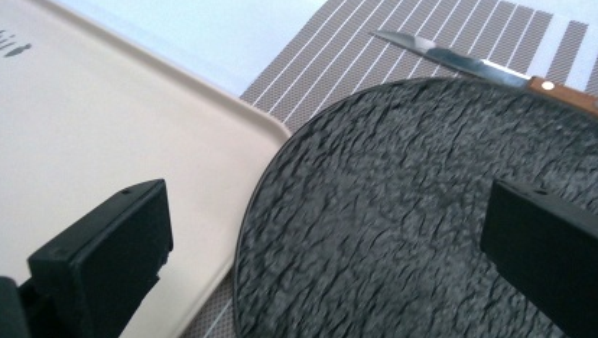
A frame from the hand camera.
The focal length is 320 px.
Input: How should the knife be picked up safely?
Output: Grip it by the handle and keep clear of the blade.
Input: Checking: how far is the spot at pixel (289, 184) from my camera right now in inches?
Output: 6.3
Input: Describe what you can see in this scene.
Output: A round black plate with a rough texture sits beside a pale beige tray, with a striped grey mat beneath them. A knife lies behind the plate at the upper right. Two dark gripper fingers show at the left and right edges of the view.
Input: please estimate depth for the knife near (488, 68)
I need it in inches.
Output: 8.3
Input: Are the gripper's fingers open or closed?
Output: Open
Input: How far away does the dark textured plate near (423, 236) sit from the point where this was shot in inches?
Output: 5.9
